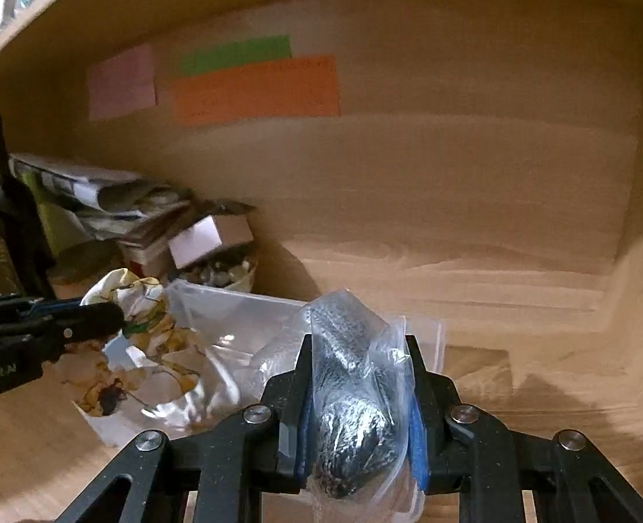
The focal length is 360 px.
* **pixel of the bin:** (228, 317)
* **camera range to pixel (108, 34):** 28.0 centimeters
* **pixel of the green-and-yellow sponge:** no green-and-yellow sponge in view
